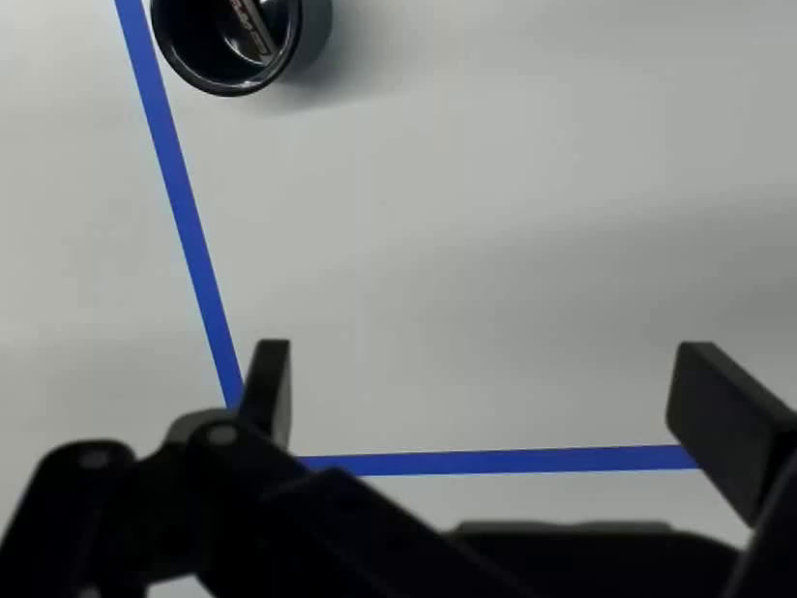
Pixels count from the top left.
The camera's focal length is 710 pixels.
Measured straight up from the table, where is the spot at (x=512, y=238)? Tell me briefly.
It's 0.0 cm up.
